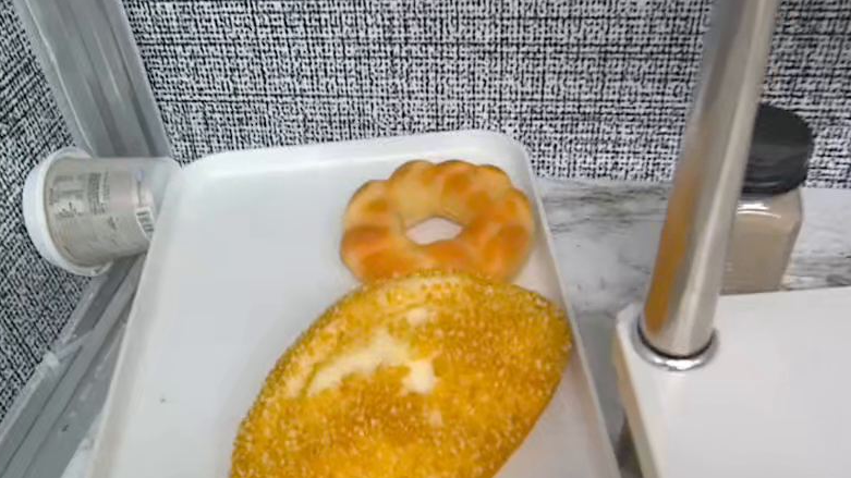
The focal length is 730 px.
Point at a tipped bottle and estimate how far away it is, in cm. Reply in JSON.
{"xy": [88, 212], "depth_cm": 41.6}
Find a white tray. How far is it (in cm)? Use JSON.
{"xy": [135, 418], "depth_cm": 33.4}
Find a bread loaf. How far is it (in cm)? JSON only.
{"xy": [393, 428], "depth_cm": 26.4}
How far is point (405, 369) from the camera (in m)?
0.272
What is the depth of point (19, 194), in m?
0.417
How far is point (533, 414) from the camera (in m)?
0.297
